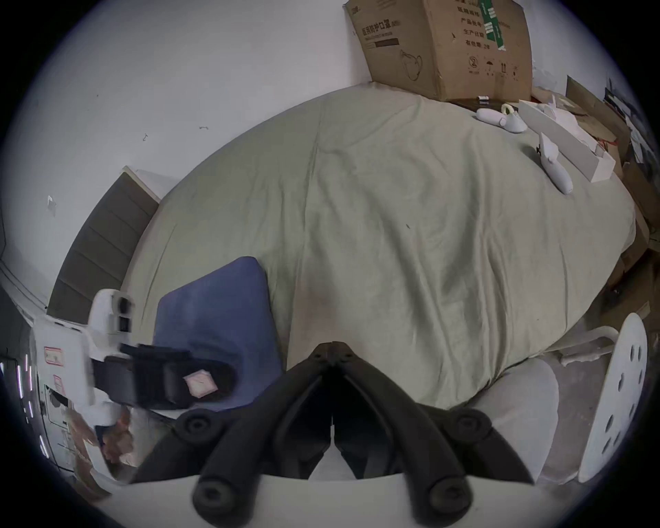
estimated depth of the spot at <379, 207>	23.9 cm
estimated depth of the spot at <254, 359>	18.4 cm
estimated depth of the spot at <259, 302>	21.4 cm
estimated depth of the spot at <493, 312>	13.4 cm
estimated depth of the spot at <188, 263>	34.5 cm
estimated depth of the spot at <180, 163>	84.1 cm
